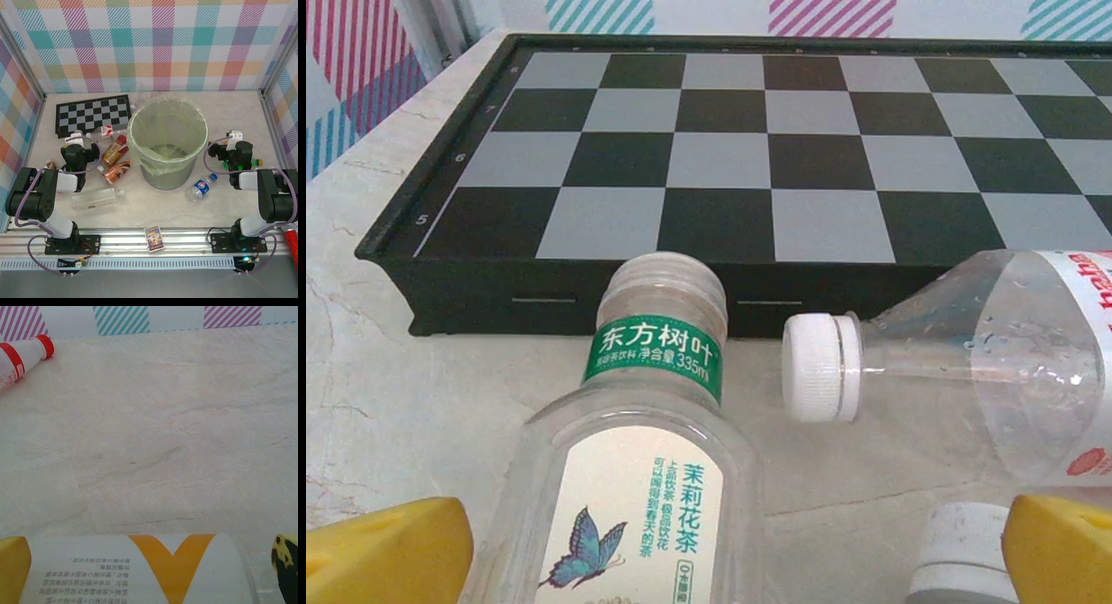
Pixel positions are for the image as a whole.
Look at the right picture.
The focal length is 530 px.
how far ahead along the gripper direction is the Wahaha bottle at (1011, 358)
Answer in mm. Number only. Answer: 41
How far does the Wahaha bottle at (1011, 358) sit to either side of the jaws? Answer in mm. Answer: 66 to the right
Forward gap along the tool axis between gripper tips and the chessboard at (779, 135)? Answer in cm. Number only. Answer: 16.9
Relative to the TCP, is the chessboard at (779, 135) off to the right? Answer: Yes
